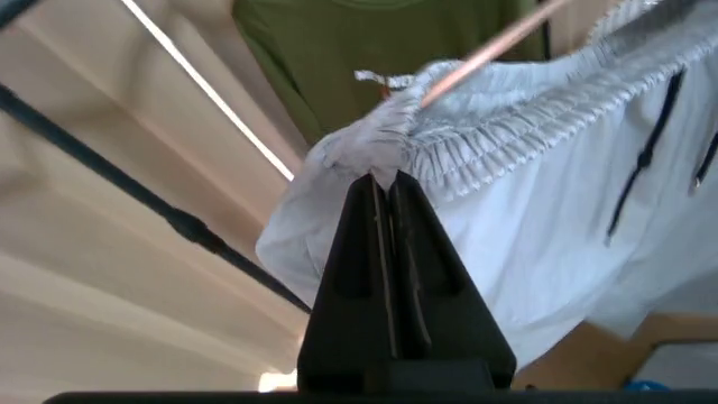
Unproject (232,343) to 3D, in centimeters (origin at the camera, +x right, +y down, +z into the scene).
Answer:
(-33.3, 39.1, 99.5)

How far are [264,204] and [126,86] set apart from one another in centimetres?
35.8

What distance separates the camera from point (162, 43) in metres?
0.526

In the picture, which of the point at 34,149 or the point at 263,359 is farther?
the point at 263,359

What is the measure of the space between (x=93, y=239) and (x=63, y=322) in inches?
7.68

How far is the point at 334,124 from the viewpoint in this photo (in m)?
0.710

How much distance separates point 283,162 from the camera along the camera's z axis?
29.76 inches

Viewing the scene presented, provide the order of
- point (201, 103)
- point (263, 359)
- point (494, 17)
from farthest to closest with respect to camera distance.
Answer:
point (263, 359) → point (201, 103) → point (494, 17)

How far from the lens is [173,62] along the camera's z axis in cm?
55.2

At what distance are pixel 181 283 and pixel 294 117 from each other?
45.0 centimetres

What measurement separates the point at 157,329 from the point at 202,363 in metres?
0.251

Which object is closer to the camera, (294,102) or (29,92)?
(29,92)

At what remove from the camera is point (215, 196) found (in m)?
0.761

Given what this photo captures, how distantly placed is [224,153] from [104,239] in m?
0.265

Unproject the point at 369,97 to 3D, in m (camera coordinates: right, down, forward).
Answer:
(0.025, -0.176, 0.616)

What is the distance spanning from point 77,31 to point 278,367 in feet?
3.502

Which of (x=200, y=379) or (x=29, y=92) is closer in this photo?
(x=29, y=92)

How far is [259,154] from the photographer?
0.720m

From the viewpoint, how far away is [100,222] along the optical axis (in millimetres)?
646

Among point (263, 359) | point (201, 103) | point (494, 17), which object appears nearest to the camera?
point (494, 17)

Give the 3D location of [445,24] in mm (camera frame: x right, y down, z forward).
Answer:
(113, -219, 448)

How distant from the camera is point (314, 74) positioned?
617mm

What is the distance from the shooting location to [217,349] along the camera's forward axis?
0.997 meters
